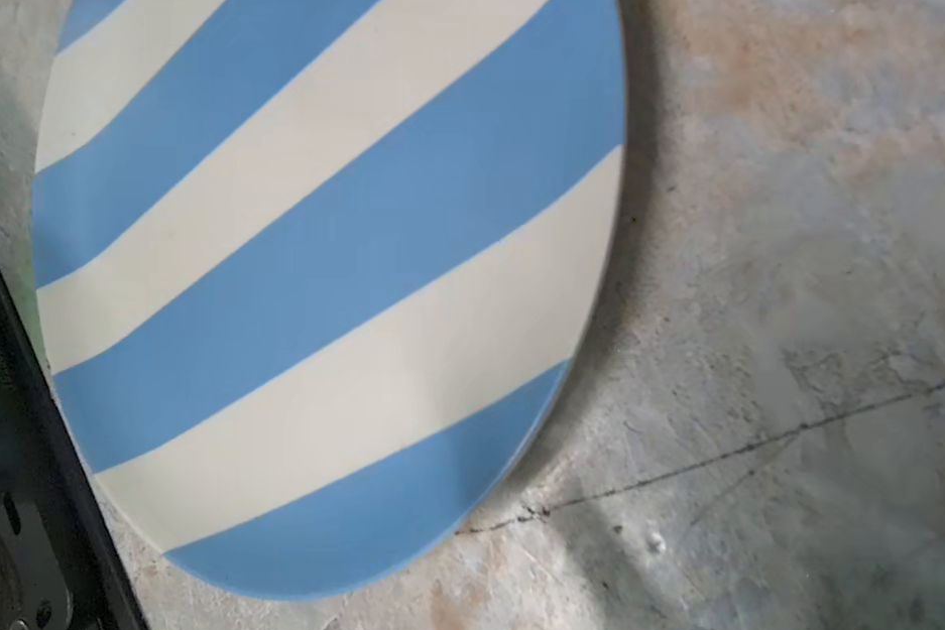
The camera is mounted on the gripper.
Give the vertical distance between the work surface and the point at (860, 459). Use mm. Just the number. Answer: 0
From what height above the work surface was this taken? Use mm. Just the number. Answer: 132
